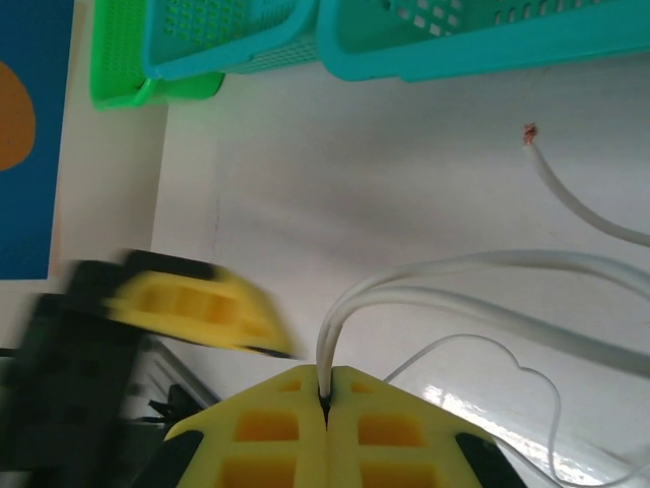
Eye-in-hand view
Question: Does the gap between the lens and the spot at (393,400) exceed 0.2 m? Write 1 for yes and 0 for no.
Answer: 0

